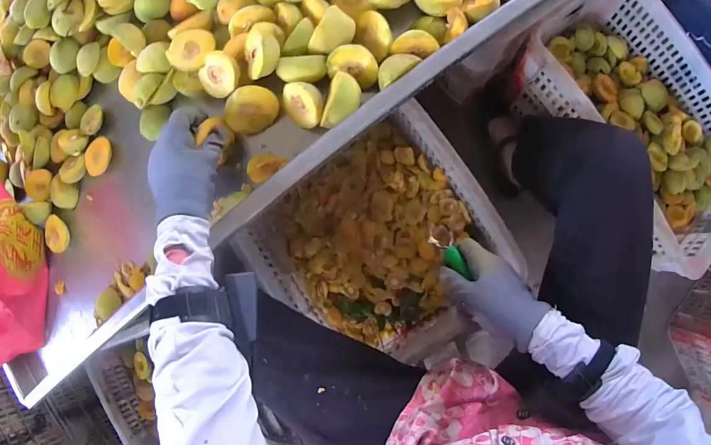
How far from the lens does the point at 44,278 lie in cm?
47.5

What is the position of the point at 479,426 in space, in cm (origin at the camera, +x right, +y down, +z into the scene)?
(14.1, 23.0, 36.7)

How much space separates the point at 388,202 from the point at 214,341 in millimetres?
407

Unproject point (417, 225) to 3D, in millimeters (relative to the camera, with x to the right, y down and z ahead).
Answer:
(104, 5, 630)

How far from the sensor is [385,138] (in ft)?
2.37

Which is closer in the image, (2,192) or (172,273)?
(172,273)

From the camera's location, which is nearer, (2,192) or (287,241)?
(2,192)

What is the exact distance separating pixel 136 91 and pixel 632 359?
0.65m

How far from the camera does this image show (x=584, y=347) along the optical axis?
305mm

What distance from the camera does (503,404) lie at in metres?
0.38

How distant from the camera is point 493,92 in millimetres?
755

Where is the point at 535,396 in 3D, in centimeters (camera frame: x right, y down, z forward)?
(20.5, 19.8, 36.3)

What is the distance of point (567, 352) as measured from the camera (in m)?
0.31

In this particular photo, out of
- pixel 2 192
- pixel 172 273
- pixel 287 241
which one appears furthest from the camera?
pixel 287 241

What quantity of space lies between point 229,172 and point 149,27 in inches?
10.58

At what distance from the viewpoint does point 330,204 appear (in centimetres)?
71.5

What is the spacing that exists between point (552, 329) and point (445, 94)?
0.57 m

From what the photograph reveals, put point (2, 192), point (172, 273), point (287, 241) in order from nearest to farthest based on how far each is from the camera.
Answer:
point (172, 273), point (2, 192), point (287, 241)

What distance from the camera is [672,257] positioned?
19.65 inches

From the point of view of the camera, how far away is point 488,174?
2.285ft

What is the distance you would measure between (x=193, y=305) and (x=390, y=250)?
1.237ft

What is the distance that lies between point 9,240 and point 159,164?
30.0 cm
